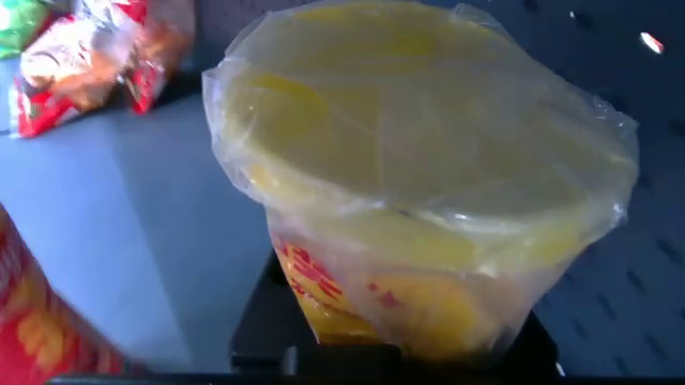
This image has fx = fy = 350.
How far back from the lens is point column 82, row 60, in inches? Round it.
roughly 18 inches

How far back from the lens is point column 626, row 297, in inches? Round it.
roughly 7 inches

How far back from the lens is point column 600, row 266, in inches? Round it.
roughly 7 inches

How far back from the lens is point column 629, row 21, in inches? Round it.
roughly 5 inches

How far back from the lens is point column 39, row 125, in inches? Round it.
roughly 17 inches

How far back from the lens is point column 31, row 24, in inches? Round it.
roughly 23 inches

